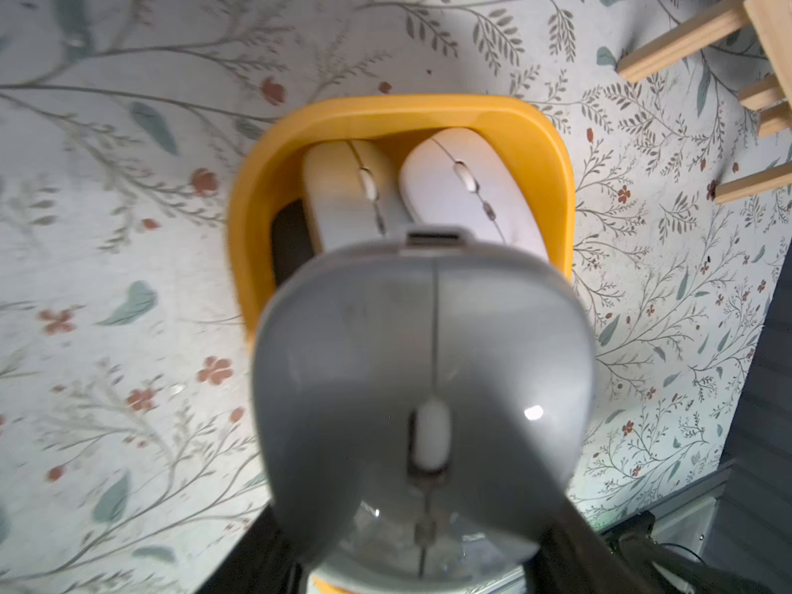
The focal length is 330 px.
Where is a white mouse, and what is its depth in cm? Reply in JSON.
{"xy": [355, 209], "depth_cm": 14.2}
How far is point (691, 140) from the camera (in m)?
0.294
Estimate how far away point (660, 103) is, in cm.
26.7
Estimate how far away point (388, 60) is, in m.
0.178
